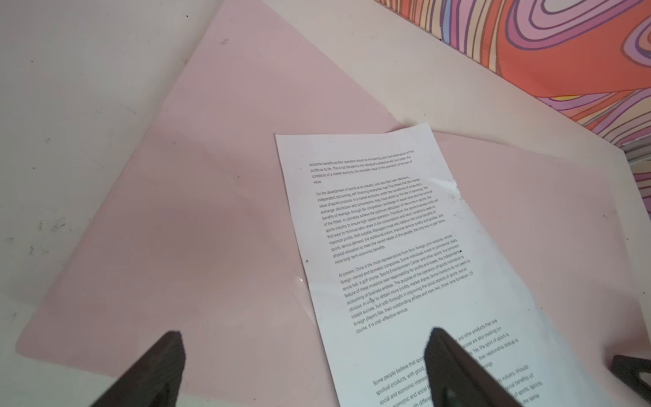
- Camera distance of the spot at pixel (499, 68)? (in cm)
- 57.4 centimetres
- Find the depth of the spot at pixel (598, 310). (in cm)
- 44.5 centimetres
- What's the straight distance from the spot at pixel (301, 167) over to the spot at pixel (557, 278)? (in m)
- 0.385 metres
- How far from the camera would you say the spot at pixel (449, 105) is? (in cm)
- 44.3 centimetres
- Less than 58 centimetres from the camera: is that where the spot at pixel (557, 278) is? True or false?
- true
